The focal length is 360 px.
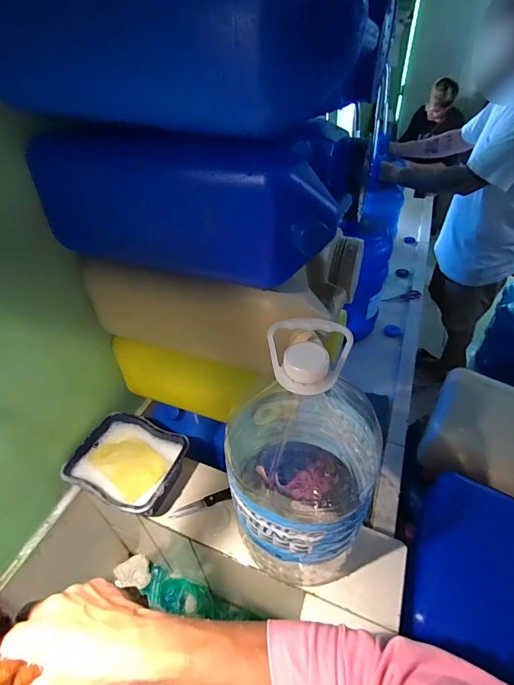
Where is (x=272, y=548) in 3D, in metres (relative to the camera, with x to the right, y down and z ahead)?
(0.021, 0.275, 0.474)

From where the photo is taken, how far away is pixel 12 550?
62.0 centimetres

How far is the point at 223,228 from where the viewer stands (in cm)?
45.5

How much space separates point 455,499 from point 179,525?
1.861ft

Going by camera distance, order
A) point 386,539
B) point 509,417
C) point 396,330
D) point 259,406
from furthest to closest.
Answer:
point 396,330 > point 509,417 > point 386,539 > point 259,406

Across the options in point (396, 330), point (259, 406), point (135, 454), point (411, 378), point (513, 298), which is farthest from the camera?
point (513, 298)

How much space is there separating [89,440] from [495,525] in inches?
33.01

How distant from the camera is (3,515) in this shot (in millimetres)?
611

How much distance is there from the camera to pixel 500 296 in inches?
84.40

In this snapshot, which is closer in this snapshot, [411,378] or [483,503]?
[483,503]

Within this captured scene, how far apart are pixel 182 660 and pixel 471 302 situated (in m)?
1.64

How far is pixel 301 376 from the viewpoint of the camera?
1.149 feet

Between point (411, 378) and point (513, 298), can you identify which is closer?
point (411, 378)

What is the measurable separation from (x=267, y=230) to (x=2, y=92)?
14.11 inches

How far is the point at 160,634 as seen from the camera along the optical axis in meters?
0.31

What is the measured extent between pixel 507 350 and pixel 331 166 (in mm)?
2064

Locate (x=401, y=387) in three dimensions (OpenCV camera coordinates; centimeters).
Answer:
(43.7, 13.6, 107.2)

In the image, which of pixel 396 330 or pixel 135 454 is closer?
pixel 135 454

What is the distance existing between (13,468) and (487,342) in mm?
2436

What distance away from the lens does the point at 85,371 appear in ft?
2.41

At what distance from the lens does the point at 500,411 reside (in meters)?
0.88

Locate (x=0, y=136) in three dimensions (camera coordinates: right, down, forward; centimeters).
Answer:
(-36.8, -29.6, 51.1)

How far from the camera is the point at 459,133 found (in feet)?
4.85
